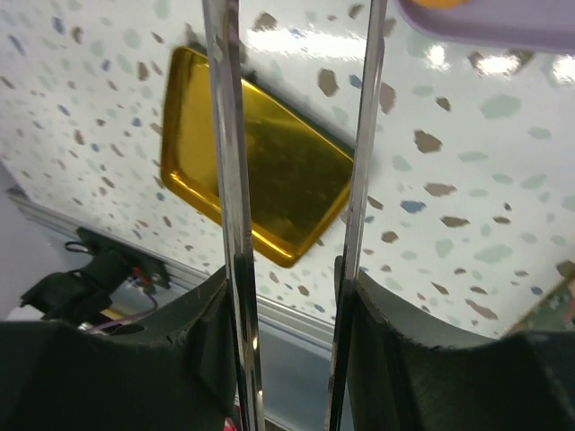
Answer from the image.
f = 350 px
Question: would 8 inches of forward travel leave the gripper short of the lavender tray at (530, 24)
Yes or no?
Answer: no

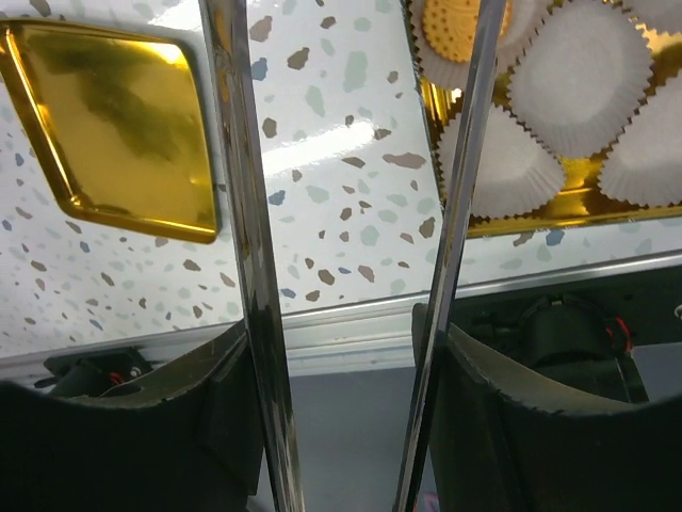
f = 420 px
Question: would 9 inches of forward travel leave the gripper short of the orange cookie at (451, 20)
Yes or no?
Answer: no

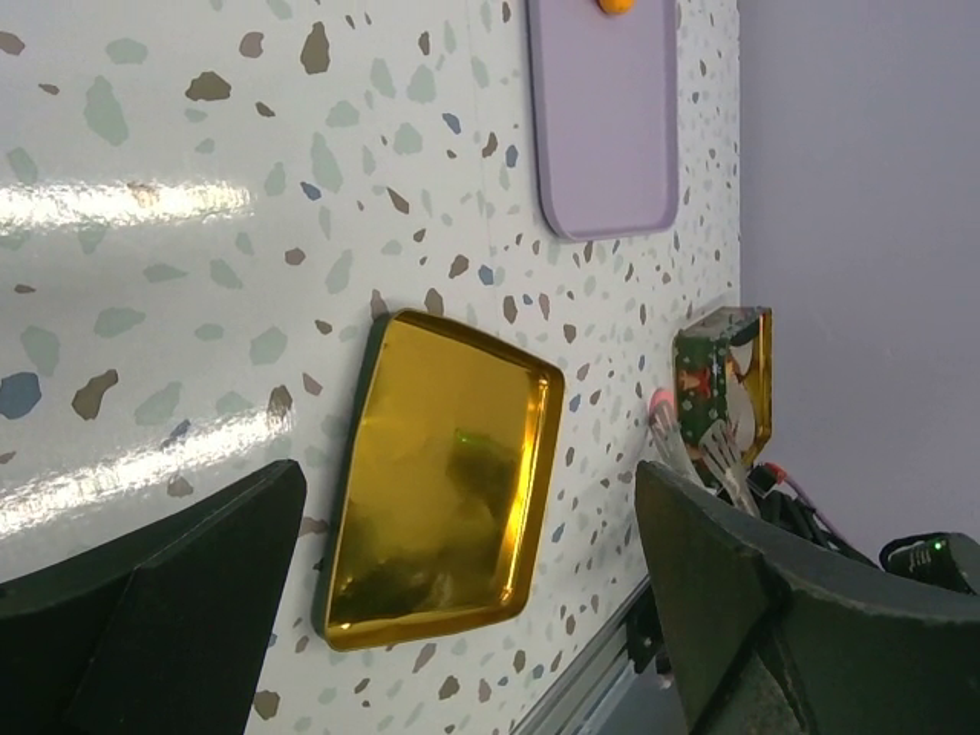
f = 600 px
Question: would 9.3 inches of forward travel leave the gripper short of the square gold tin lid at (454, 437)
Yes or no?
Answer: no

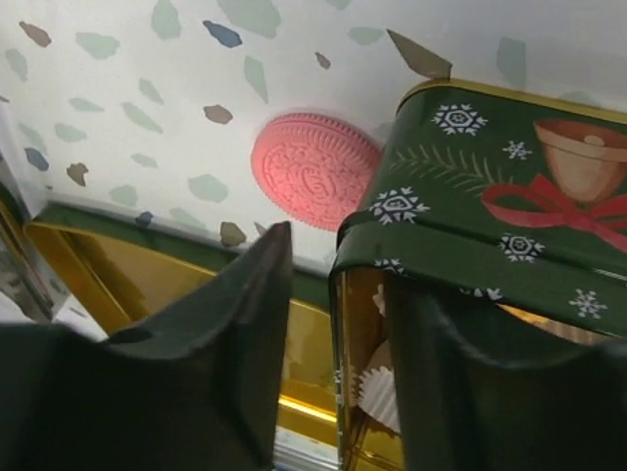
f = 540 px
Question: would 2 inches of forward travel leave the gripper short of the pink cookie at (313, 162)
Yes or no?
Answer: no

